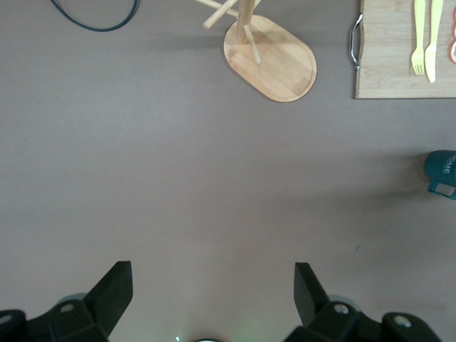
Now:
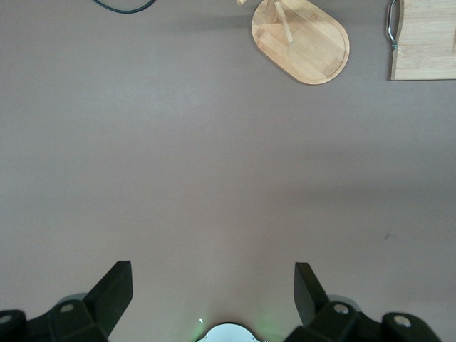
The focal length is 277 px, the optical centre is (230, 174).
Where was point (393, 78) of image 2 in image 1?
[357, 96]
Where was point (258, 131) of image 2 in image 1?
[231, 147]
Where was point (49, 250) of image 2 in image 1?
[16, 271]
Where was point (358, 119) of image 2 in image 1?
[326, 135]
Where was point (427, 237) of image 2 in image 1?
[395, 247]
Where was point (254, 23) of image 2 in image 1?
[226, 44]
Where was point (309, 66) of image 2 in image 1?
[279, 85]
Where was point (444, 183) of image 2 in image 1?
[408, 195]
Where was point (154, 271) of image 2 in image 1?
hidden
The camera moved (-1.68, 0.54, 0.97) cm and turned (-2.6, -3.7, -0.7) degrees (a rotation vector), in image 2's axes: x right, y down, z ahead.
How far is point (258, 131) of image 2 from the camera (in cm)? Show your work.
Match in image 1: (231, 147)
Lens distortion: small
Corrected for the turn = (231, 147) rotated by (2.6, 3.7, 0.7) degrees = (249, 134)
Parallax in x = 249 - 258 = -9 px, too small to triangulate
Depth ≈ 62.6 cm
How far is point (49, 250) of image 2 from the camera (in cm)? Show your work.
Match in image 1: (16, 271)
Lens distortion: small
Corrected for the turn = (16, 271) rotated by (2.6, 3.7, 0.7) degrees = (45, 251)
Parallax in x = 45 - 49 = -4 px, too small to triangulate
Depth ≈ 71.7 cm
